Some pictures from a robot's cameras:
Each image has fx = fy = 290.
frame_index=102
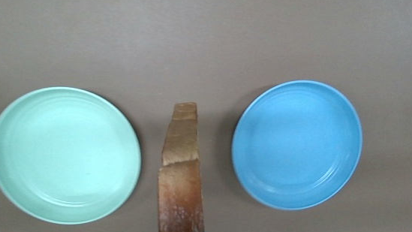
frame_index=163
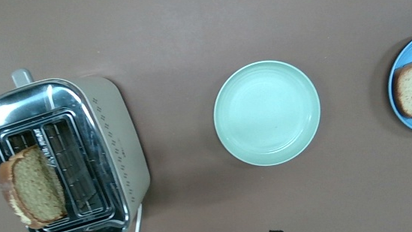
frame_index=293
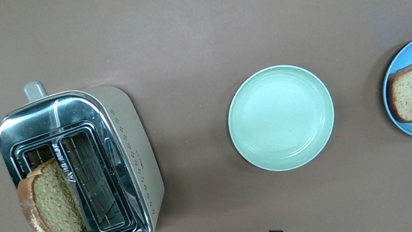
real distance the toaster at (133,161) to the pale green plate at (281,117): 0.30 meters
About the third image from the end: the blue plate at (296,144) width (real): 0.20 meters
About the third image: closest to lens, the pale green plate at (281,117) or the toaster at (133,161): the toaster
